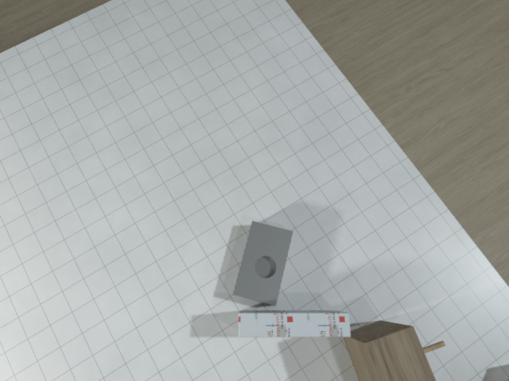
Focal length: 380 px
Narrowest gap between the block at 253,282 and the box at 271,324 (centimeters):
0.5
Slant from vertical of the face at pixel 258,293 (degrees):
90
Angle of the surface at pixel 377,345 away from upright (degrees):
90
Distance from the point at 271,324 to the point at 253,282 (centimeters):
5.7
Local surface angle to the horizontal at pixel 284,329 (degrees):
0
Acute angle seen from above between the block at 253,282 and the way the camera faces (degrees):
12
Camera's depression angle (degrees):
74
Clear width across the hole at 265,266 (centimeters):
2.4
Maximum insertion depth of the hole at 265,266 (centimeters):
0.8
